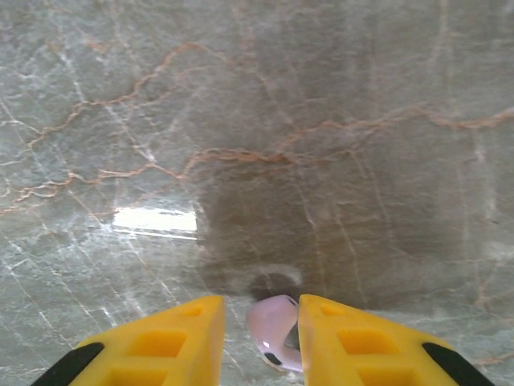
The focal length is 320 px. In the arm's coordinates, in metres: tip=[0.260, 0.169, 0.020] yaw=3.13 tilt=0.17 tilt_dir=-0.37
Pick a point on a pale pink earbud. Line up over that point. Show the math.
Pale pink earbud: at (271, 318)
Going straight down, the gripper lands at: (262, 304)
Offset right in the image ≈ 0.003 m
Offset up in the image ≈ -0.003 m
Image right, in the arm's axes = (cos(yaw), sin(yaw)) = (cos(3.13), sin(3.13)) = (-1.000, 0.012)
Image up, in the arm's axes = (-sin(yaw), cos(yaw)) = (-0.012, -1.000)
Move = offset right * image right + offset up * image up = 0.003 * (-1.000, 0.012) + (-0.003) * (-0.012, -1.000) = (-0.003, 0.003) m
New position = tip + move = (0.260, 0.169) + (-0.003, 0.003) = (0.257, 0.172) m
Distance to move = sqrt((-0.003)^2 + 0.003^2) = 0.004 m
Lined up before moving (within 0.02 m)? 0.004 < 0.02, so yes
